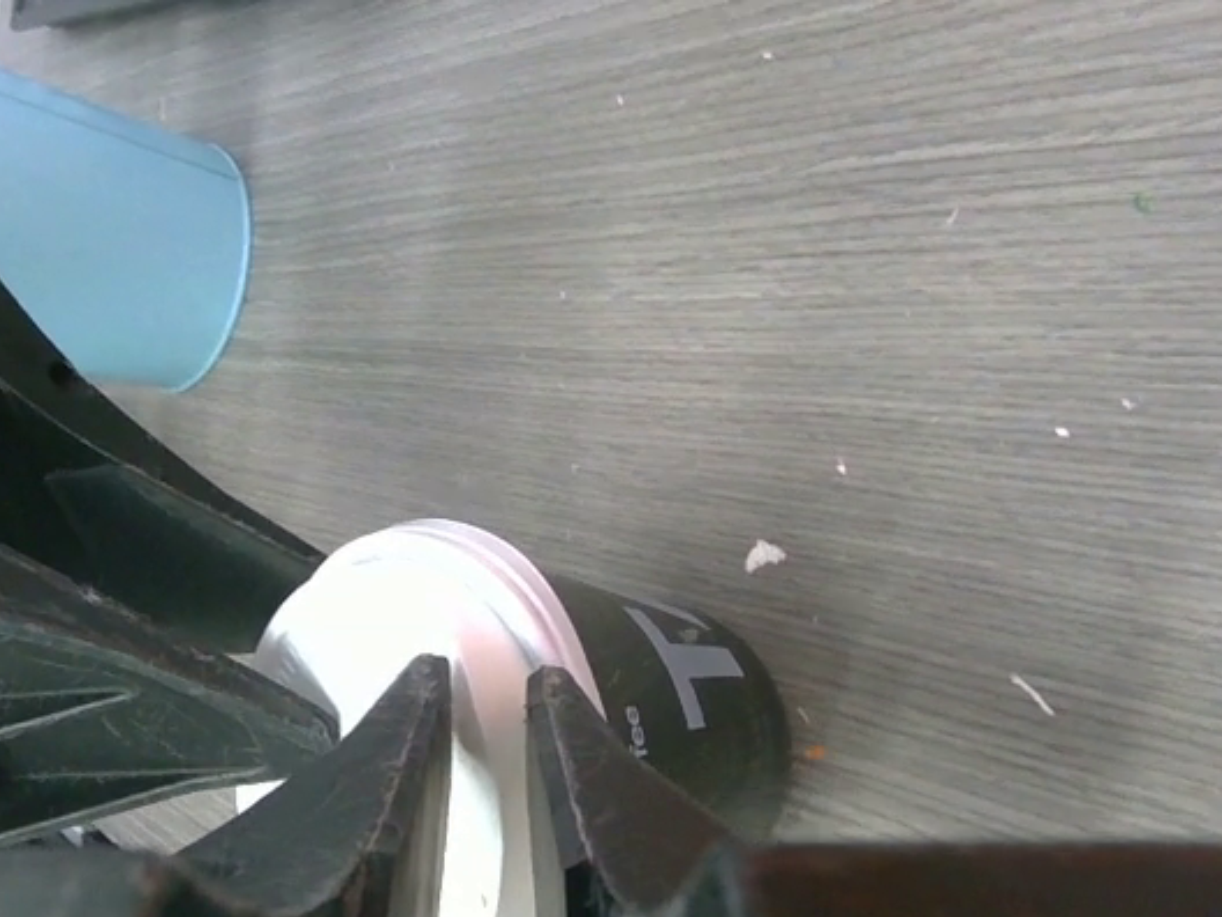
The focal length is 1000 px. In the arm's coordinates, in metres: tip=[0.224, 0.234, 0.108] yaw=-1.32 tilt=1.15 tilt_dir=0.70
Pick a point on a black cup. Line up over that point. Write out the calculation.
Black cup: at (693, 705)
Going straight down, the gripper lands at: (493, 689)
Error right in the picture: about -0.005 m, after correcting for the viewing angle (in raw pixels, the point is right of the landing spot)
Error up in the picture: about -0.005 m
Picture right, in the arm's axes = (cos(yaw), sin(yaw)) = (cos(-1.32), sin(-1.32)) = (0.248, -0.969)
Picture up, in the arm's axes = (-sin(yaw), cos(yaw)) = (0.969, 0.248)
Move = error right * picture right + error up * picture up = -0.005 * (0.248, -0.969) + (-0.005) * (0.969, 0.248) = (-0.006, 0.004) m
New position = tip + move = (0.224, 0.234) + (-0.006, 0.004) = (0.218, 0.238) m
Length of the move = sqrt((-0.006)^2 + 0.004^2) = 0.007 m
Lined up already (within 0.02 m)? 0.007 < 0.02, so yes
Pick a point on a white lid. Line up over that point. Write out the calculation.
White lid: at (427, 589)
Going straight down, the gripper lands at: (493, 689)
Error right in the picture: about -0.014 m
Error up in the picture: about 0.015 m
Picture right, in the arm's axes = (cos(yaw), sin(yaw)) = (cos(-1.32), sin(-1.32)) = (0.248, -0.969)
Picture up, in the arm's axes = (-sin(yaw), cos(yaw)) = (0.969, 0.248)
Move = error right * picture right + error up * picture up = -0.014 * (0.248, -0.969) + 0.015 * (0.969, 0.248) = (0.011, 0.017) m
New position = tip + move = (0.224, 0.234) + (0.011, 0.017) = (0.235, 0.251) m
Length of the move = sqrt(0.011^2 + 0.017^2) = 0.02025 m
Lined up already (within 0.02 m)? 0.02025 >= 0.02, so no
